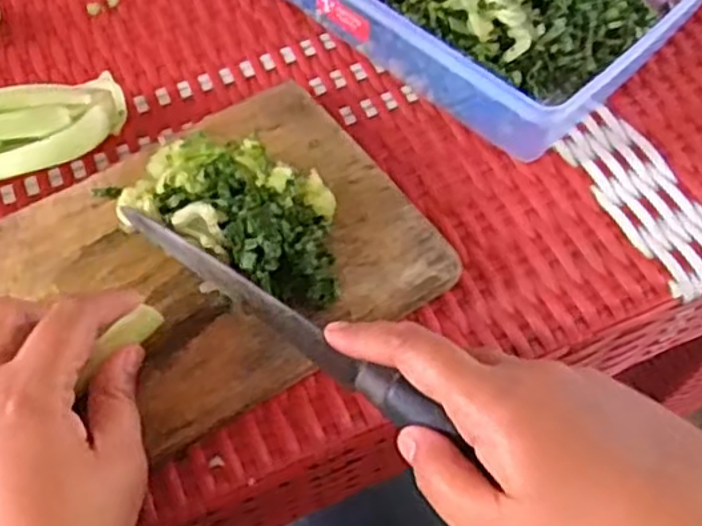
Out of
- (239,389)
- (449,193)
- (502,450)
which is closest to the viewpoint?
(502,450)

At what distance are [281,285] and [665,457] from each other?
17.8 centimetres

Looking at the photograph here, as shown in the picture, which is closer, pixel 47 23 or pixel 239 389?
pixel 239 389

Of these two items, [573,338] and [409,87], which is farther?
[409,87]

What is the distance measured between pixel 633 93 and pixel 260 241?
242 millimetres

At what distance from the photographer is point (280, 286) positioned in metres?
0.376

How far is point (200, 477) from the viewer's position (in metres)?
0.349

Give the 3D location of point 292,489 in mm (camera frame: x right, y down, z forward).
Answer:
(-28, 104, 377)

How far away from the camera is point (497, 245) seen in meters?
0.416

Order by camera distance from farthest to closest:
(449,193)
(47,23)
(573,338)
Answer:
(47,23) → (449,193) → (573,338)

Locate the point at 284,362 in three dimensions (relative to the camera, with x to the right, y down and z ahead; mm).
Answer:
(-30, 44, 362)

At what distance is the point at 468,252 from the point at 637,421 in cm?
14.6

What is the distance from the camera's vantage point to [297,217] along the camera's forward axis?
0.385 metres

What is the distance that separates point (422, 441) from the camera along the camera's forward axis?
31.2 centimetres

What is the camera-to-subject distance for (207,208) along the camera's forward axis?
38.1 centimetres

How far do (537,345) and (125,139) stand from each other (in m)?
0.245

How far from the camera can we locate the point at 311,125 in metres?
0.431

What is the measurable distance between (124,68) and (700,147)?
0.327 m

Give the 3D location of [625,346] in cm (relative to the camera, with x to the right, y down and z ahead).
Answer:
(14.1, 4.3, 43.1)

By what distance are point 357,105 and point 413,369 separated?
208 mm

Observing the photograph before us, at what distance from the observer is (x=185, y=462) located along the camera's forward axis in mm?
352

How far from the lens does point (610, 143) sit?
0.453 meters
